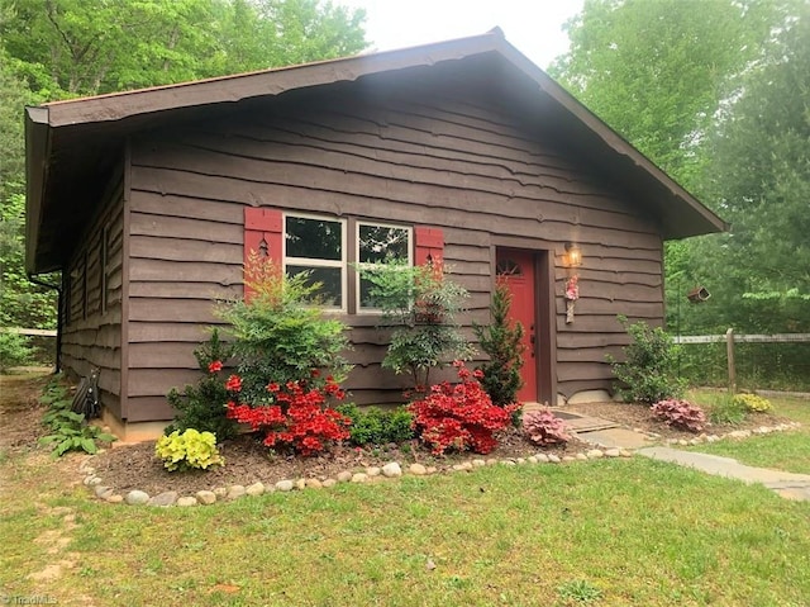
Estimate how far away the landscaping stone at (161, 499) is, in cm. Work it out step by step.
Edges: (149, 501), (177, 498)
Actual size ≈ 19.2 cm
Apparent size = √((177 - 149)² + (501 - 498)²) = 28 px
Focal length ≈ 550 px
Depth = focal length · actual size / apparent size = 550 · 19.2 / 28 = 377.1 cm
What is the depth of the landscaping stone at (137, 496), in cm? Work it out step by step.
Edges: (125, 497), (149, 497)
Actual size ≈ 16.3 cm
Apparent size = 149 - 125 = 24 px
Depth = focal length · actual size / apparent size = 550 · 16.3 / 24 = 373.5 cm
